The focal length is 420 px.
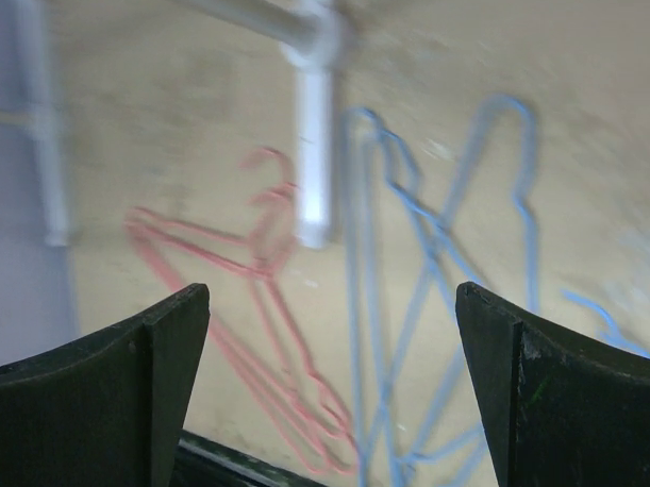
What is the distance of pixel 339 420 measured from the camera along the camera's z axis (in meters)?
0.437

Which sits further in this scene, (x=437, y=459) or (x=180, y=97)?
(x=180, y=97)

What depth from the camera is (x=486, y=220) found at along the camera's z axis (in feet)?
1.090

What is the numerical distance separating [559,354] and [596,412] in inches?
0.57

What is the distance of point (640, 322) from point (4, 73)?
33.38 inches

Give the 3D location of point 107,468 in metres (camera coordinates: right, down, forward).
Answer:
(-0.044, 0.046, 0.085)

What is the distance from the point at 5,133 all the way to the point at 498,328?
77.5cm

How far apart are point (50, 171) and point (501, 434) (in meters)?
0.725

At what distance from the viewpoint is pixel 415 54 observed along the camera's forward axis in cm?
34.5

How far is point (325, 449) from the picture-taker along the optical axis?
45.4 cm

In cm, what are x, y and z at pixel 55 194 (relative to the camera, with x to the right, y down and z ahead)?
(-41.3, -7.6, 64.4)

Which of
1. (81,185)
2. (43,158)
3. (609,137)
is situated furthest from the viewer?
(43,158)

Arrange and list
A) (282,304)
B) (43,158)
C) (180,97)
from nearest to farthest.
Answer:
(282,304), (180,97), (43,158)

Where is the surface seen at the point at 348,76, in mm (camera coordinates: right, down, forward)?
(21, -152, 379)

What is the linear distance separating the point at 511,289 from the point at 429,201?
0.321ft

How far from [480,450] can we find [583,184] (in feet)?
0.785

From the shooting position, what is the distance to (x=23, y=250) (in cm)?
67.2

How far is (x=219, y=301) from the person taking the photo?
1.673 ft

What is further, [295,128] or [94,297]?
[94,297]

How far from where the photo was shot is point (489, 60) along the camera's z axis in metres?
0.315

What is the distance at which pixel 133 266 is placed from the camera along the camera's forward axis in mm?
594

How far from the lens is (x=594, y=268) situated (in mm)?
296

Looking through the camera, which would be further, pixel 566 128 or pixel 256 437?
pixel 256 437
